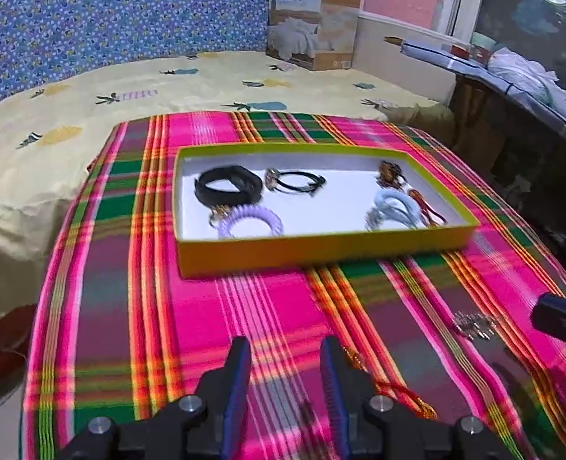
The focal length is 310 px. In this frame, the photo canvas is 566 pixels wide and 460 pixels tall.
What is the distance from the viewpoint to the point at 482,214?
35.0 cm

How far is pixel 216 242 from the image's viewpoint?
0.192 m

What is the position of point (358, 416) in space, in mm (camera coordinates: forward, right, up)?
(69, 20, -49)

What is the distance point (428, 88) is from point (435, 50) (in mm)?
753

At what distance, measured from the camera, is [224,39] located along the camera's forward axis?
1.365m

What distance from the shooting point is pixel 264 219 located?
0.848 ft

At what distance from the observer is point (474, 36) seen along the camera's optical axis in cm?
65.6

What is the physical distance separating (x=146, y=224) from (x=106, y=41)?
1302 mm

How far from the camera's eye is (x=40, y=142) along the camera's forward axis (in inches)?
20.47

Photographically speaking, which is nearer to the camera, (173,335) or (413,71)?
(173,335)

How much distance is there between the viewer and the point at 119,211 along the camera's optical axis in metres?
0.252

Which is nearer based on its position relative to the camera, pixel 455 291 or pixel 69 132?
pixel 455 291

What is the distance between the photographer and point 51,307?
163 millimetres

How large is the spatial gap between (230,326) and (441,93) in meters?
1.468

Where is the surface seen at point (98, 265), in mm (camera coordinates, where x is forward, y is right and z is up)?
(199, -139, -23)

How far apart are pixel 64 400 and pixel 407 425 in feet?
0.557

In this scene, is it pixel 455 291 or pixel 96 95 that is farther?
pixel 96 95
